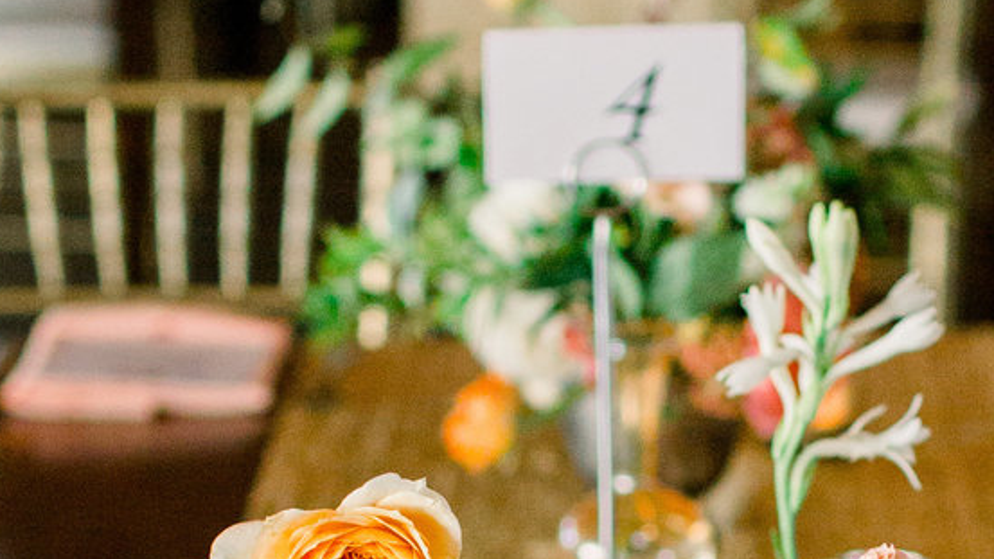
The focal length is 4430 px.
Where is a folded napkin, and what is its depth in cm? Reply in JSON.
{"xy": [142, 362], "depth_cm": 244.2}
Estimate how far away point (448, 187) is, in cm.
210.2
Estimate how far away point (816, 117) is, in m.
2.107
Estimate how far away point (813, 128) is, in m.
2.100
